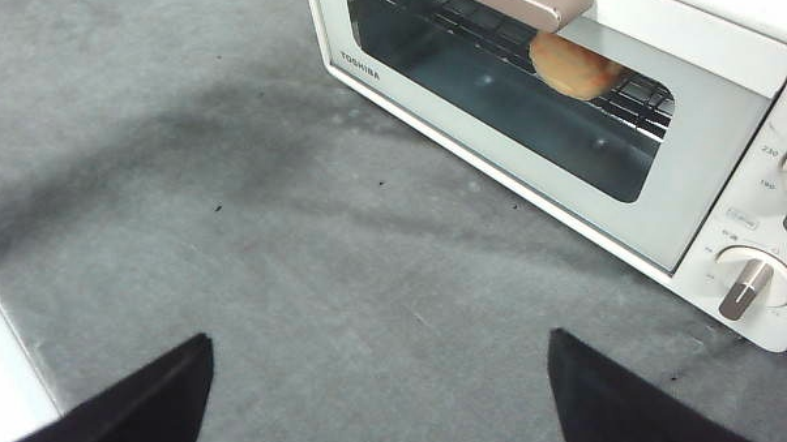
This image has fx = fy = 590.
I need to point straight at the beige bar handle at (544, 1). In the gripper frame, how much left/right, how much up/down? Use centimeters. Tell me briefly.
You'd move 6.6 centimeters right and 6.4 centimeters up.
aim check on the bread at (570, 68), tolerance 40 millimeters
no
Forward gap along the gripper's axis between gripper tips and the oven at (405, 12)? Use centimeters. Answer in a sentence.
Ignoring sideways offset, the oven at (405, 12) is ahead of the fingertips along the gripper's axis by 37.3 centimeters.
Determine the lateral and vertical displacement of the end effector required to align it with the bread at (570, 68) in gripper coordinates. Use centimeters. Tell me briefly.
Shift 10.3 centimeters right and 2.8 centimeters up.
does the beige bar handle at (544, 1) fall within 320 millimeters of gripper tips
yes
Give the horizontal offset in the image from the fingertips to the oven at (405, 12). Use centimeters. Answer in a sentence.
To line the gripper up with the oven at (405, 12), it needs to move 1.9 centimeters right.
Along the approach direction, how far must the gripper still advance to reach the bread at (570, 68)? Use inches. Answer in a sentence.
The approach depth from the fingertips to the bread at (570, 68) is about 8.7 inches.
